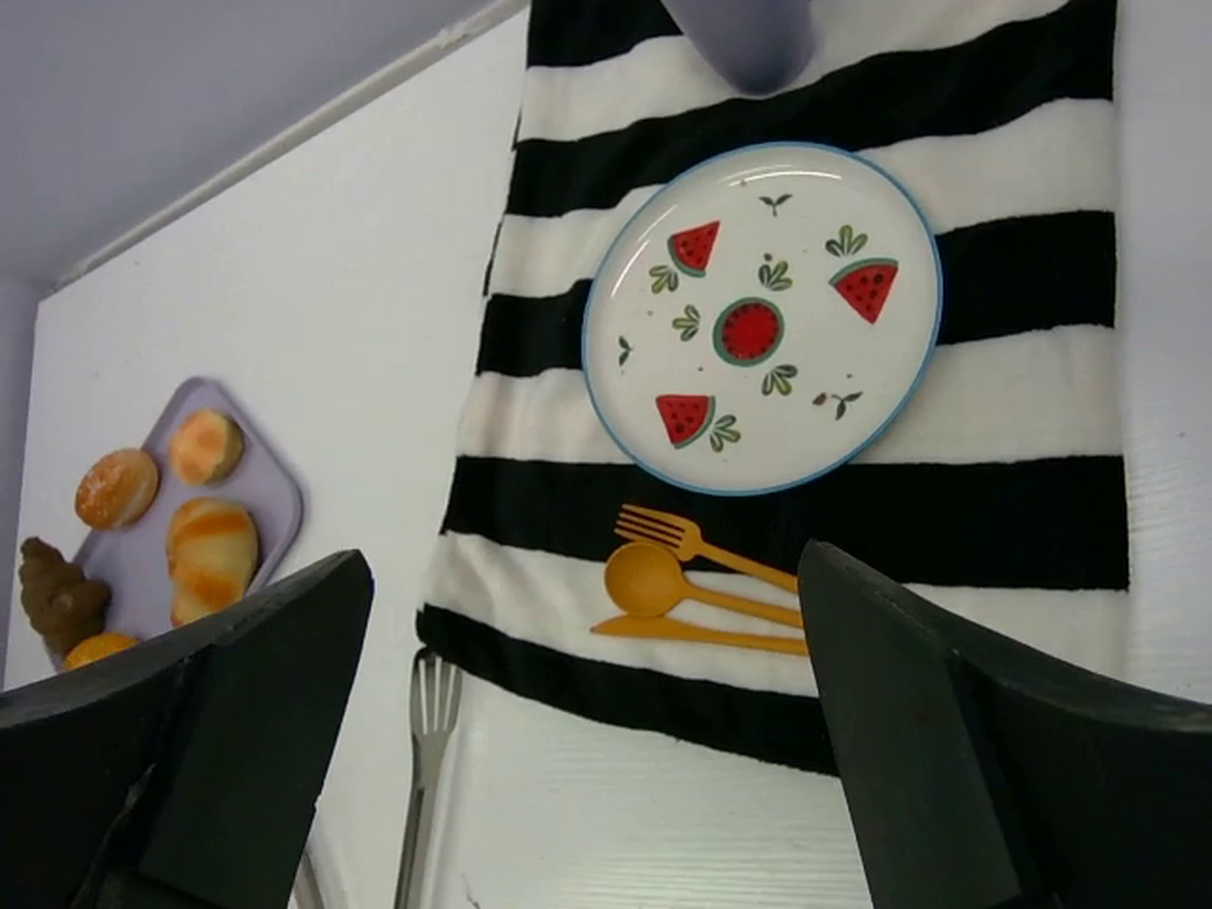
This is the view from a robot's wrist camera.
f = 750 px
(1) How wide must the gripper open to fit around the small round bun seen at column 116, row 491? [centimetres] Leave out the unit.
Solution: 5.6
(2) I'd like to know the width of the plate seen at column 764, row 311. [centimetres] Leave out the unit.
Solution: 20.3
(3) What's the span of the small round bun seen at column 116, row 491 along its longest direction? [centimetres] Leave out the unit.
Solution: 7.9
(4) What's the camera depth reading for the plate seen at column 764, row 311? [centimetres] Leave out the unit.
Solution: 42.6
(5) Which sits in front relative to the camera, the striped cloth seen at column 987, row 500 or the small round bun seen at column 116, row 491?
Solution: striped cloth
